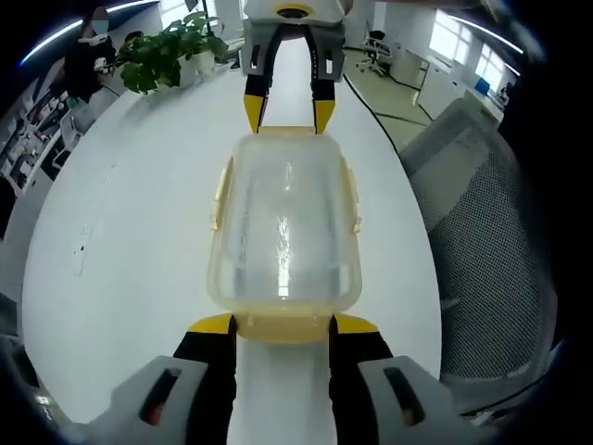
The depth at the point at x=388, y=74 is 257.2 cm.
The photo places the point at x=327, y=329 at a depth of 10.6 cm.
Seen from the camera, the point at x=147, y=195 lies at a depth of 26.0 cm.
